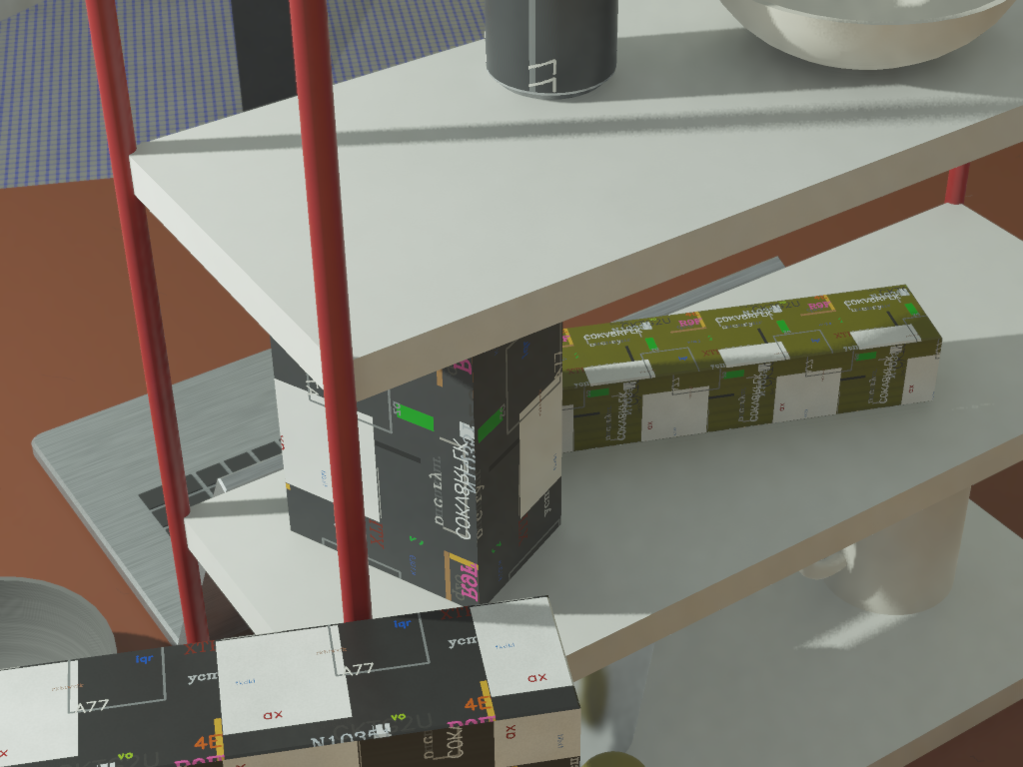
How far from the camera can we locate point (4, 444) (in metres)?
1.188

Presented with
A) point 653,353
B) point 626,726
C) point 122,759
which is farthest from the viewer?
point 626,726

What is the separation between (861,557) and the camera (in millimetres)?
1016

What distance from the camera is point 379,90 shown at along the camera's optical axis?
0.754 meters

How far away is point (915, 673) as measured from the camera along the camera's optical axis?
0.997 m

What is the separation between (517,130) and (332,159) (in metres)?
0.183

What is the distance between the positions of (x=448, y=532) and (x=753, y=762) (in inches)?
10.85

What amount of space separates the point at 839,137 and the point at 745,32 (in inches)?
3.69

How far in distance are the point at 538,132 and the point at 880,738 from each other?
40.6 cm

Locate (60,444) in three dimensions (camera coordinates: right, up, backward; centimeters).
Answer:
(-28.1, -3.8, -116.8)

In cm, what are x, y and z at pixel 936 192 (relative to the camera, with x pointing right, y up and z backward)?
(32.2, 14.5, -142.2)

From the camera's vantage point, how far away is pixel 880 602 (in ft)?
3.374

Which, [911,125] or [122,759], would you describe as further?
[911,125]

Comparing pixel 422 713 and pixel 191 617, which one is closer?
pixel 422 713

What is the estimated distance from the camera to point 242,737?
24.38 inches

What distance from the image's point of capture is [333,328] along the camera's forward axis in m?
0.590

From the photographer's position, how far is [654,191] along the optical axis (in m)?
0.690
